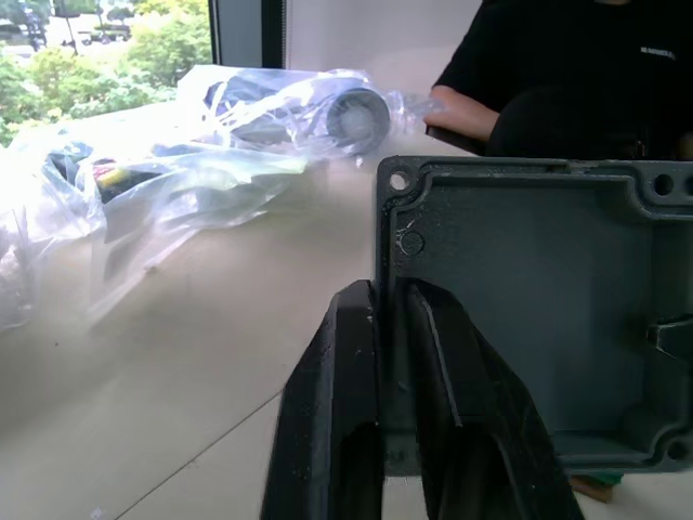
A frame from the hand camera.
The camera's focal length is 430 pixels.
Input: Report the point-to-point distance between the spot at pixel column 453, row 267 and the spot at pixel column 657, row 310.
A) 1.7 cm B) 5.3 cm C) 3.0 cm D) 1.0 cm
Output: B)
Input: camera to the spot at pixel column 403, row 275 distance pls
A) 4.8 cm B) 42.3 cm C) 10.0 cm D) 20.5 cm
Output: C)
Input: Looking at this photo, what's the depth of the spot at pixel column 657, row 310?
A) 10.5 cm B) 15.9 cm
Output: A)
Input: I wonder if the spot at pixel column 448, row 328 is further away from the camera than the spot at pixel column 499, row 18.
A) Yes B) No
Output: B)
Input: camera to the spot at pixel column 299, row 385 distance pls
A) 6.4 cm B) 4.4 cm
Output: A)
Input: How far is the spot at pixel column 403, row 275 to the spot at pixel column 437, row 359?
A) 3.6 cm B) 7.8 cm
Output: A)
Input: Need the closer of the spot at pixel column 437, row 359 and the spot at pixel column 453, row 267 to the camera.
A) the spot at pixel column 437, row 359 B) the spot at pixel column 453, row 267
Output: A)
